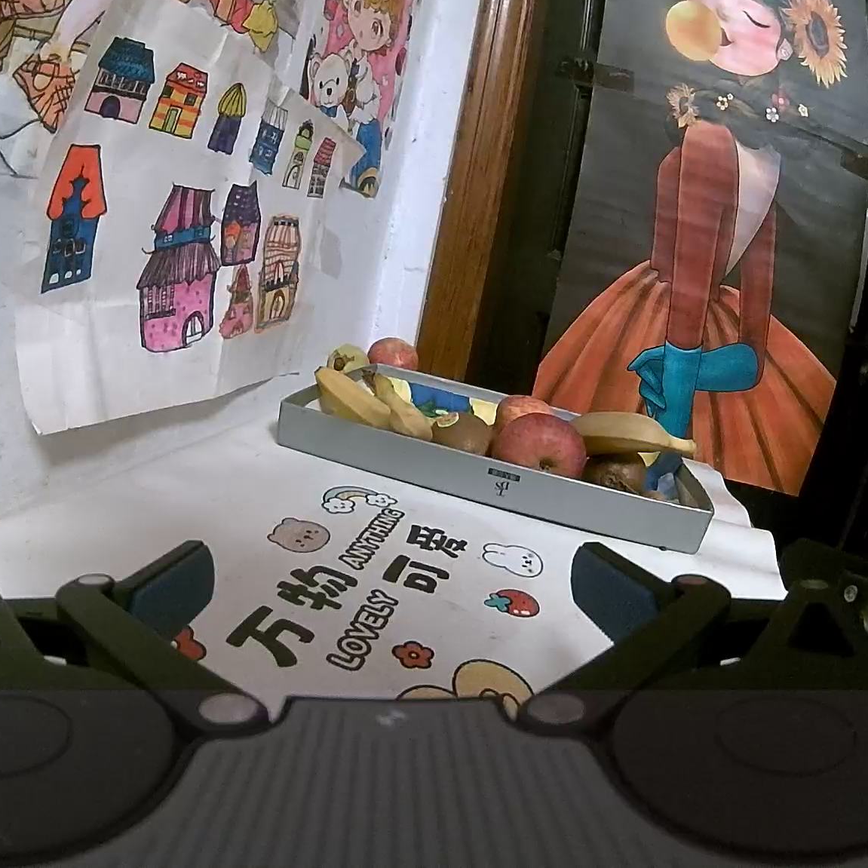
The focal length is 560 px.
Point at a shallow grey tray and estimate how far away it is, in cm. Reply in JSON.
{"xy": [595, 508], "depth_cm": 38.2}
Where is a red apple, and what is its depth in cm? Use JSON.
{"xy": [536, 440], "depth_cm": 39.7}
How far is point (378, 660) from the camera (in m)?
0.223
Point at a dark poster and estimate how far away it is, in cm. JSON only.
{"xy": [708, 287], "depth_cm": 85.3}
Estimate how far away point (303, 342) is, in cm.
57.4
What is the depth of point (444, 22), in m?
0.672
